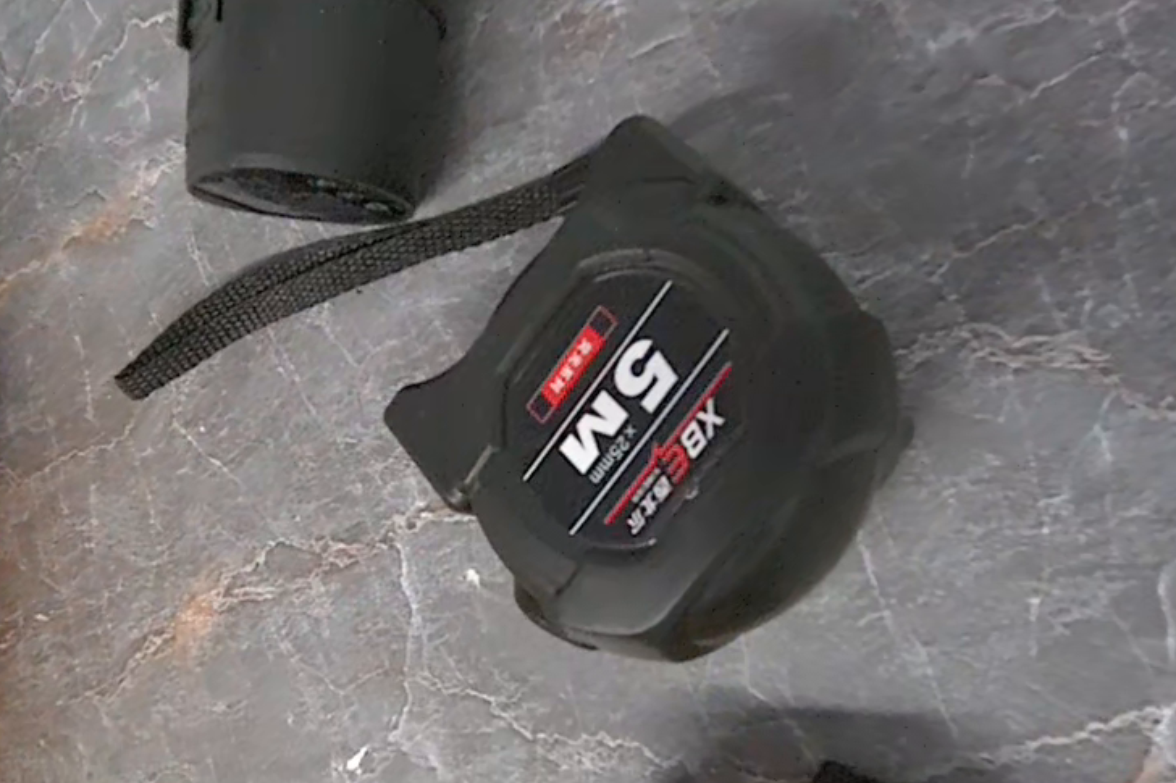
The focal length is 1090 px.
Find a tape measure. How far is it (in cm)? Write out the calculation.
Location: (667, 427)
Edges: (455, 509), (668, 133)
Apparent size = sqrt((668 - 455)^2 + (509 - 133)^2) = 432 px
Actual size: about 6.6 cm
Distance = focal length * actual size / apparent size = 1090 * 6.6 / 432 = 16.7 cm
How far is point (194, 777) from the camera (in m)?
0.26
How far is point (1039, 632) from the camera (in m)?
0.17
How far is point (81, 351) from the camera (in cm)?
28.9
